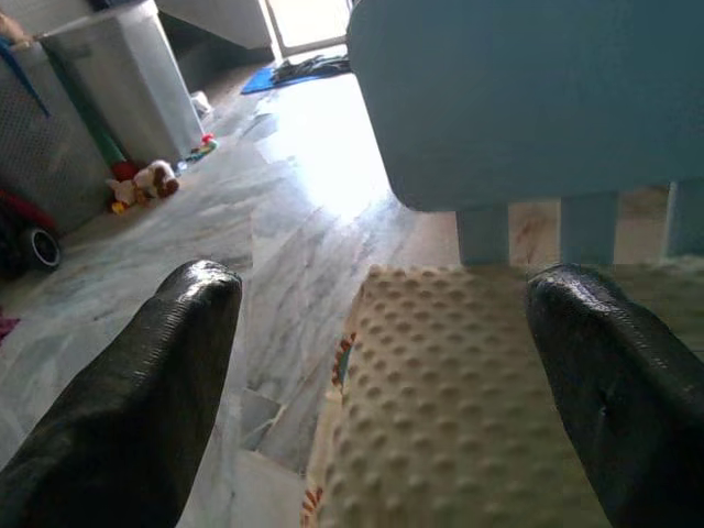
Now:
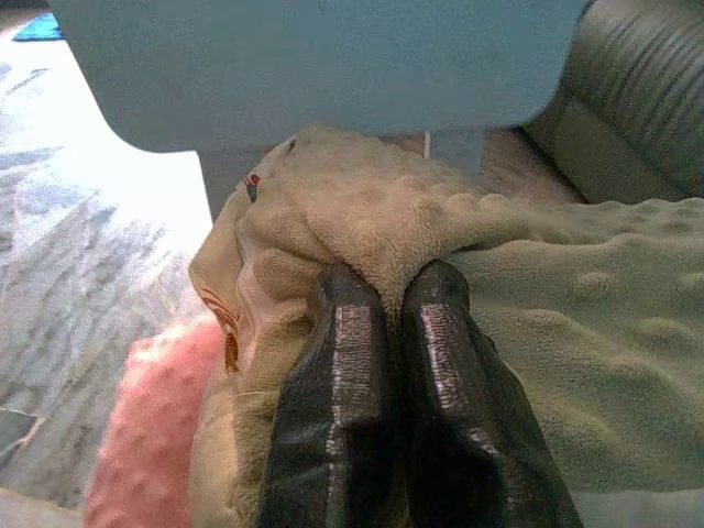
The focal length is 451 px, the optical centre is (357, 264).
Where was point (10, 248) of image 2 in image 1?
[251, 265]
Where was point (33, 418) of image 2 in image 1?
[278, 404]
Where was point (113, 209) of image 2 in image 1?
[324, 233]
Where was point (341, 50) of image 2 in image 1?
[589, 121]
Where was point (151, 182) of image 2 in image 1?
[353, 208]
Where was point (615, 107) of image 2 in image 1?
out of view
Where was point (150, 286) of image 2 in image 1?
hidden
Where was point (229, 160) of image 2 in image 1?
[479, 215]
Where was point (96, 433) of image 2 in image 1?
hidden
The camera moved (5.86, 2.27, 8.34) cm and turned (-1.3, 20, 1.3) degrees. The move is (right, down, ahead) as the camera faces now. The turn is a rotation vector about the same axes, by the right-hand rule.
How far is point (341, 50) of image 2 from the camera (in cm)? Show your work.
Same point in image 1: (589, 121)
Lens distortion: small
With the camera's turn undone = (589, 121) rotated by (1.3, -20, -1.3) degrees = (412, 122)
Shift in y = 122 - 50 = 72 px
Pixels from centre = 122 - 264 = -142 px
Depth = (focal length * move down - pixels from centre * move ahead) / shift = (451 * 2.27 - (-142) * 8.34) / 72 = (1023.77 - (-1184.28)) / 72 = 2208.05 / 72 = 30.7 cm
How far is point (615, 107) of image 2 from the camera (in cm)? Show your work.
Same point in image 1: out of view, so can't triangulate
Depth by eye ≈ 79.8 cm
